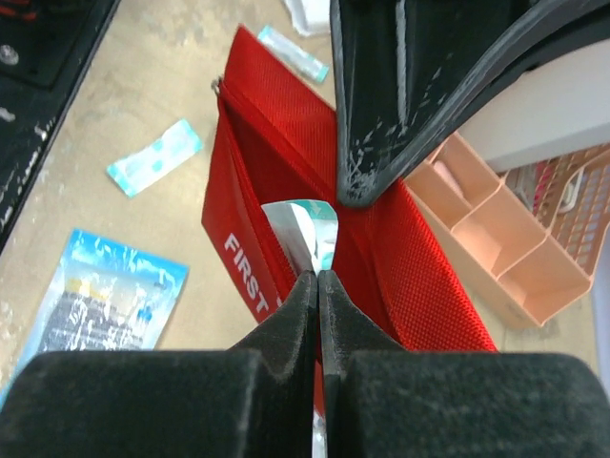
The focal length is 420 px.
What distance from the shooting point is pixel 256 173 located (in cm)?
18.1

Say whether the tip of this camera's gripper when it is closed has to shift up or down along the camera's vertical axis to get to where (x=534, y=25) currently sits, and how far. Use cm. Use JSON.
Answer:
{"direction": "up", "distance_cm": 7.7}

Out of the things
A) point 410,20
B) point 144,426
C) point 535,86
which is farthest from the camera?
point 535,86

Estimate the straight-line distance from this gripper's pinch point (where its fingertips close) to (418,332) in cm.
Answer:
4.0

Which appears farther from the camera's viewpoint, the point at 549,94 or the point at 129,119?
the point at 549,94

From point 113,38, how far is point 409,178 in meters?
0.334

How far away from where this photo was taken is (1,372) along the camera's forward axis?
0.295 m

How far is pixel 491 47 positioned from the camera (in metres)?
0.124

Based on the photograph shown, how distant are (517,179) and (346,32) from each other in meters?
0.402

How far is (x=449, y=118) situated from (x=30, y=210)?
33.0 centimetres

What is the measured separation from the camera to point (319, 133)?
16.2 centimetres

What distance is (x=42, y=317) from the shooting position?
30.7cm

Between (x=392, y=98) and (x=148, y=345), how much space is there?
0.274 m

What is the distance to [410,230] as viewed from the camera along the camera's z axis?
14.1 cm

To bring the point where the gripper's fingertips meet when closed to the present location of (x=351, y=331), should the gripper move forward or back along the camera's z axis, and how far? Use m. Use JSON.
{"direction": "back", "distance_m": 0.061}

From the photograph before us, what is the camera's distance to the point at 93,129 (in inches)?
14.67

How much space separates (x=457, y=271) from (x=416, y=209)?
1.244 feet

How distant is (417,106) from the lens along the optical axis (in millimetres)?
138

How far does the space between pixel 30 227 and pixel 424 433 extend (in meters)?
0.374

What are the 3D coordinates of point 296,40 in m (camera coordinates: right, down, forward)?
(-0.009, -0.225, 0.498)

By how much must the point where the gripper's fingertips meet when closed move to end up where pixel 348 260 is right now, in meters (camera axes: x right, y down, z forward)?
(0.012, -0.005, 0.010)

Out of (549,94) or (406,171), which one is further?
(549,94)

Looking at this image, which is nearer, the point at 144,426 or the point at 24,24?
the point at 144,426

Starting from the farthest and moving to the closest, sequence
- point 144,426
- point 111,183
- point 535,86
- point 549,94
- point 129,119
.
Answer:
1. point 535,86
2. point 549,94
3. point 129,119
4. point 111,183
5. point 144,426

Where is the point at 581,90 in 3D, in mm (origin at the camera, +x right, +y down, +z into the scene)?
(280, -140, 404)

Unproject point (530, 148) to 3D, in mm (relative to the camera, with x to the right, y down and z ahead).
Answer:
(228, -81, 408)

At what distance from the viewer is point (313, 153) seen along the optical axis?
16.2 centimetres
